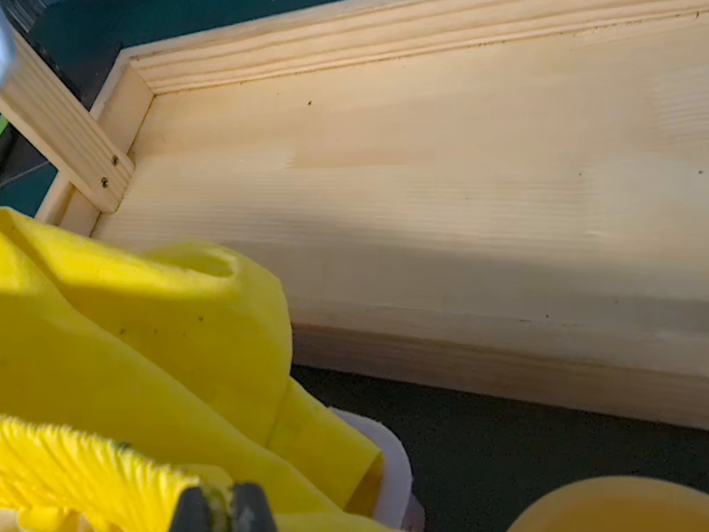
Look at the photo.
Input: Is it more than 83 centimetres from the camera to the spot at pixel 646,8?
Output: no
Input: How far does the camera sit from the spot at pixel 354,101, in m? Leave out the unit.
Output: 0.445
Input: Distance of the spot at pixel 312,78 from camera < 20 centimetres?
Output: no
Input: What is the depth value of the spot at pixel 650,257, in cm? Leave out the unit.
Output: 33.3
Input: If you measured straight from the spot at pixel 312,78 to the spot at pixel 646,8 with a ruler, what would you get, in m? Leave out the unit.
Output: 0.218
